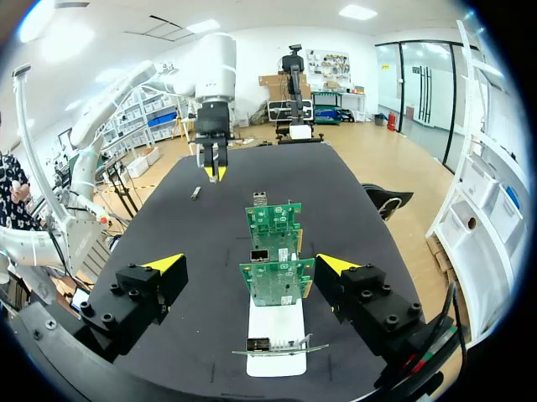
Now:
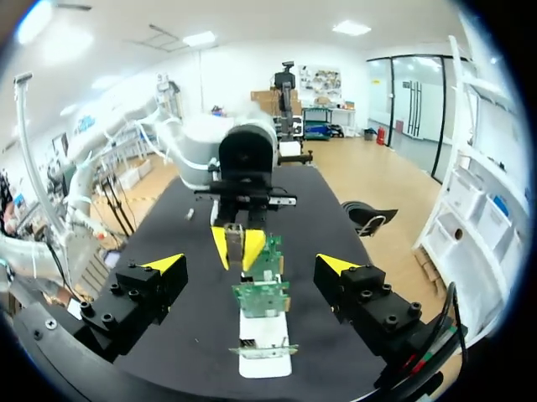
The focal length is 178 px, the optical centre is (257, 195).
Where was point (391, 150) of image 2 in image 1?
[402, 136]
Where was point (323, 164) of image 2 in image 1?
[334, 148]
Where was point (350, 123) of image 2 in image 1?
[360, 108]
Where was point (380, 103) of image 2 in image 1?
[390, 88]
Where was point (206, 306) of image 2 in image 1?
[211, 292]
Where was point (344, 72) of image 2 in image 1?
[352, 57]
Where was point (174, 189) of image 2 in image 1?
[180, 169]
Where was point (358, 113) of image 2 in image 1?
[368, 98]
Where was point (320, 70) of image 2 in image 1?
[329, 55]
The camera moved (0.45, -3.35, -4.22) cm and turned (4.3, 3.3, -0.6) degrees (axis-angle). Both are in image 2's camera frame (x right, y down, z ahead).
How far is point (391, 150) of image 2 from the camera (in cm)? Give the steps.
In image 1: (402, 136)
Lens distortion: too large to triangulate
Depth ~ 293.7 cm
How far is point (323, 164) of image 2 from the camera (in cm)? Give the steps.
In image 1: (334, 148)
Lens distortion: too large to triangulate
Depth ~ 246.5 cm
